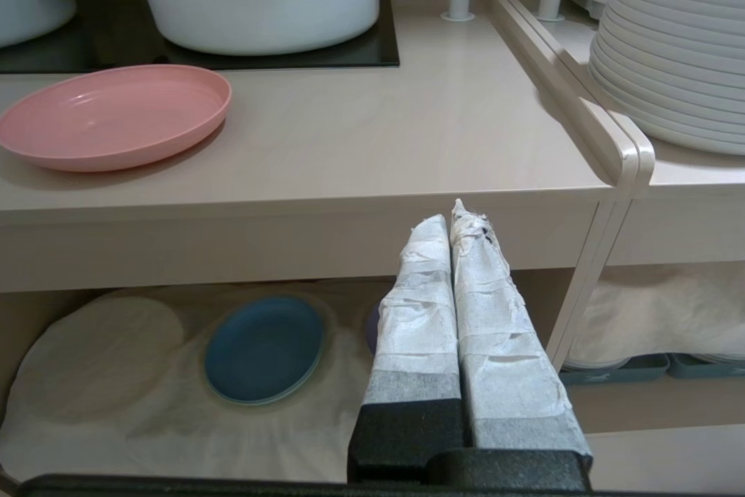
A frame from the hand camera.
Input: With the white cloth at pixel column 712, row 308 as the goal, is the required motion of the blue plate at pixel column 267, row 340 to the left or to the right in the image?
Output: right
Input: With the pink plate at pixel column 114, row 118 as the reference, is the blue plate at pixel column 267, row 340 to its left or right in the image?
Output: right
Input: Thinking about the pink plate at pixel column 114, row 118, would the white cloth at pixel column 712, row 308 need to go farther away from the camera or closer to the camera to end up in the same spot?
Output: closer
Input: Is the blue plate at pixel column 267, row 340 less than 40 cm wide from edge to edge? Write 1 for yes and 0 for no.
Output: 1
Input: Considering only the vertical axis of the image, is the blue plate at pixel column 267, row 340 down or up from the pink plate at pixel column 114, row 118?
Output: down
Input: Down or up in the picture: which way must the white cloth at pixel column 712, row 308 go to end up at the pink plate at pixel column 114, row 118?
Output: up
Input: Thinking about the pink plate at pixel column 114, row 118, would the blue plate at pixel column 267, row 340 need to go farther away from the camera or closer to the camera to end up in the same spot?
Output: closer
